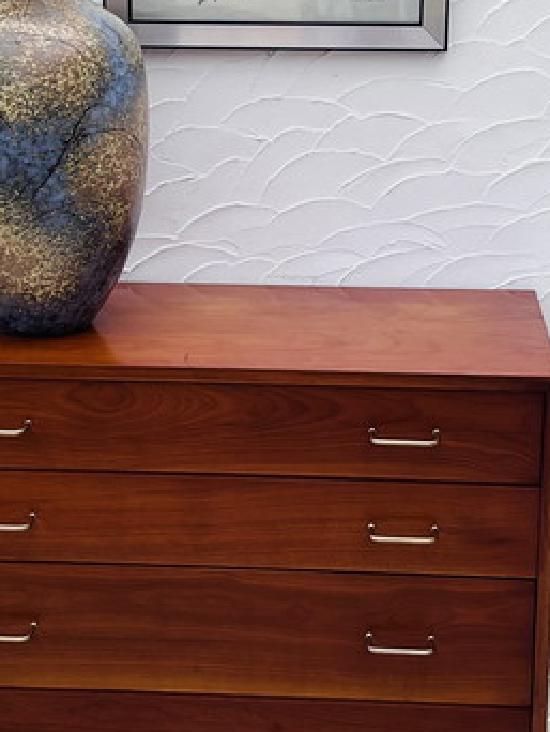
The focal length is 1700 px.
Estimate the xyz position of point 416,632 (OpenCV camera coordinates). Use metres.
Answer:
(0.19, 0.35, 2.29)

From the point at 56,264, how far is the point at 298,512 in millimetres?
456

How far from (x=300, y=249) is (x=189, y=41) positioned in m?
0.35

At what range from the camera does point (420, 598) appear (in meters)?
2.27

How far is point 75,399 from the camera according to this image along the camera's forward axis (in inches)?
87.4

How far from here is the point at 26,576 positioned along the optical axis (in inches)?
90.3

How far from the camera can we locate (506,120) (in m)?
2.48

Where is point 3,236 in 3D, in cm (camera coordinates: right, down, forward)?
(-35, -17, 221)

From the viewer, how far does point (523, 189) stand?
2.51m

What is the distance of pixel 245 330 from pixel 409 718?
56 centimetres

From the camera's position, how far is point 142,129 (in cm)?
225

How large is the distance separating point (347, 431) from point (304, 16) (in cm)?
63

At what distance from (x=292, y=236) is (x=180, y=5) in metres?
0.38

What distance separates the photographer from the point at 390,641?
7.53 ft

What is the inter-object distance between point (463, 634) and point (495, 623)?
1.8 inches

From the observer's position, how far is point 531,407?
2180 mm

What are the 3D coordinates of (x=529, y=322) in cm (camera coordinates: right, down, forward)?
(36, -6, 239)

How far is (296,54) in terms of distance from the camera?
2.47m
